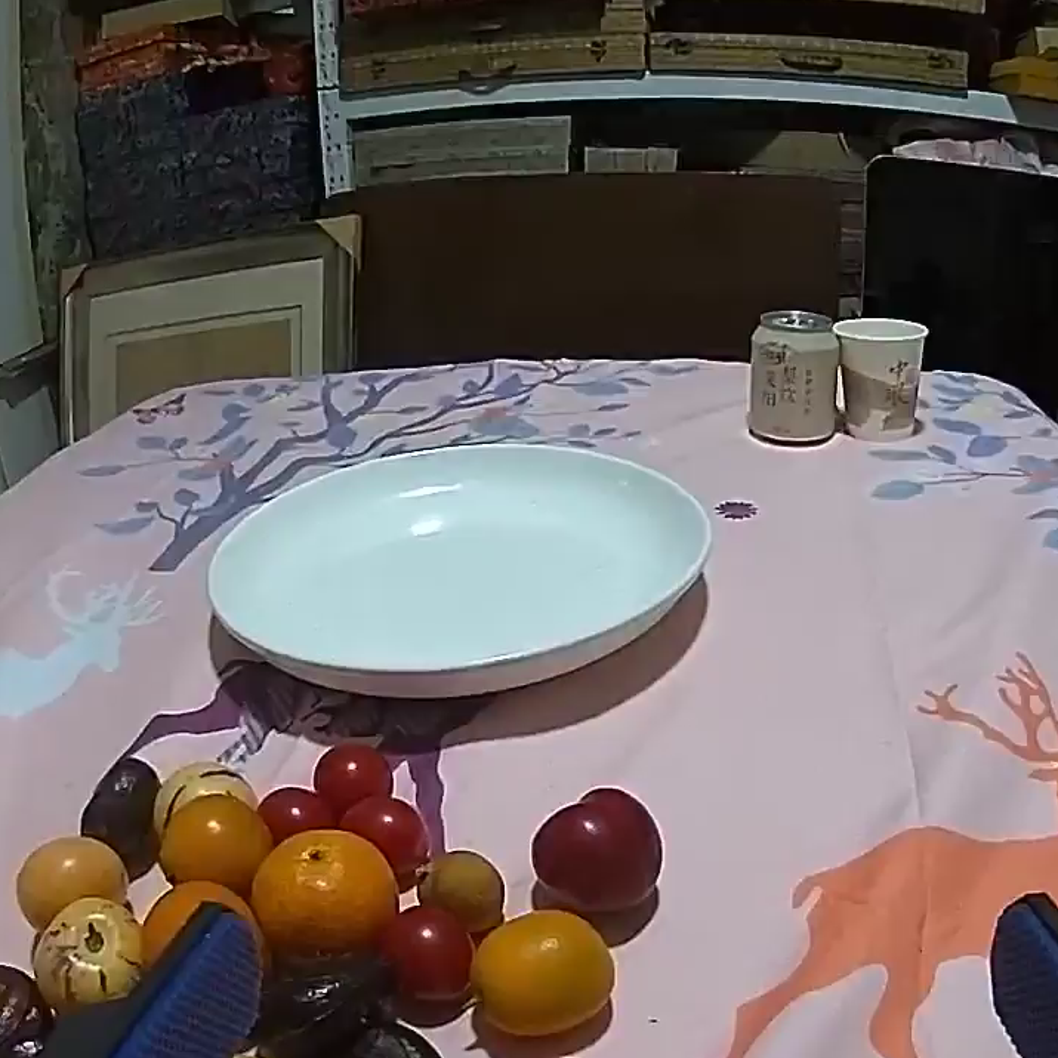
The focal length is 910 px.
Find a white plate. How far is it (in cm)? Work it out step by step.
Pixel: (480, 567)
Opposite edges: (212, 606), (709, 535)
Size in the image = √((709 - 212)² + (606 - 535)²) = 502 px
Physical size ≈ 25.1 cm
Depth = focal length × physical size / size in the image = 910 × 25.1 / 502 = 45.5 cm
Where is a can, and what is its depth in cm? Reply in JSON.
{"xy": [792, 360], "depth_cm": 62.5}
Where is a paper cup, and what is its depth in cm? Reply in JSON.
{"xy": [875, 346], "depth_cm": 62.4}
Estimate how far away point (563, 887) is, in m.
0.279
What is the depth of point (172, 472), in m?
0.645
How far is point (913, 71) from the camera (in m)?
1.231
